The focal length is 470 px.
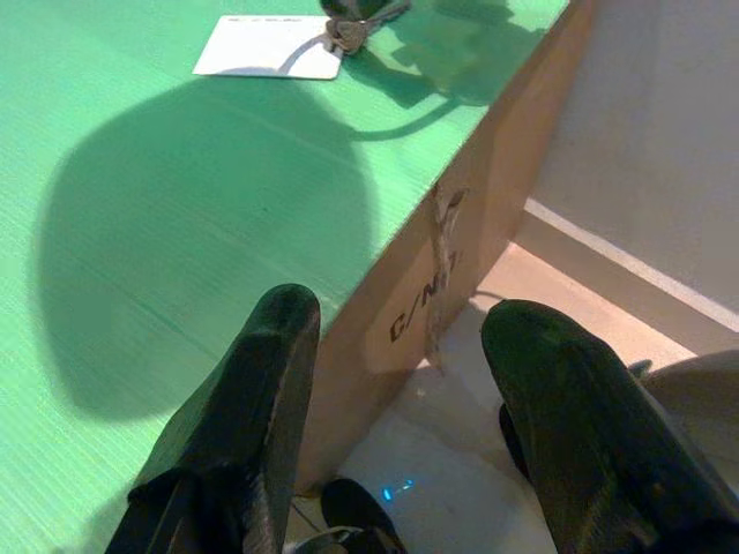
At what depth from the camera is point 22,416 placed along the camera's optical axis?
0.169 meters

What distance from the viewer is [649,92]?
0.452 metres

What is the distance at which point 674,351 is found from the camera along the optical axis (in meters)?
0.702

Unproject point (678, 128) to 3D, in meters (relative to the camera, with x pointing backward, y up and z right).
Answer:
(-0.459, 0.147, 0.299)

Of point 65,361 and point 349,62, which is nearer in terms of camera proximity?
point 65,361

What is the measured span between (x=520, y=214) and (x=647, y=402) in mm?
690

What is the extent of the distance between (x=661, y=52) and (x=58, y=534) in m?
0.532

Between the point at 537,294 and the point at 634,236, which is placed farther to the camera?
the point at 537,294

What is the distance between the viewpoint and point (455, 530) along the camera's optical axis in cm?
63.9

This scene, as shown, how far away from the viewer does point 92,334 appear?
0.600ft

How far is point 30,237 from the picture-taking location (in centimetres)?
20.6

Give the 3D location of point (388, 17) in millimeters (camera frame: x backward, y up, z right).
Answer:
(-258, 144, 8)

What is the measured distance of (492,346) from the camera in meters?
0.102

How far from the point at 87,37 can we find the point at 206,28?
0.226 ft

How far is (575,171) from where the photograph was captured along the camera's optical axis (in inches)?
23.36

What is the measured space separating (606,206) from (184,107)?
541 millimetres

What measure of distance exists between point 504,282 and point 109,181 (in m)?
0.649

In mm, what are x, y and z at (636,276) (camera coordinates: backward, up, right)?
(-662, 1, 371)

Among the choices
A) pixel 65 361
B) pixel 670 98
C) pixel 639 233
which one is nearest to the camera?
pixel 65 361

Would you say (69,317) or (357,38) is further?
(357,38)

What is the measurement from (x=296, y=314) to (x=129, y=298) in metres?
0.130

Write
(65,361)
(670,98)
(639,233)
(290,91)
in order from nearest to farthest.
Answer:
(65,361) → (290,91) → (670,98) → (639,233)

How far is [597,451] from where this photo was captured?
6.1 cm
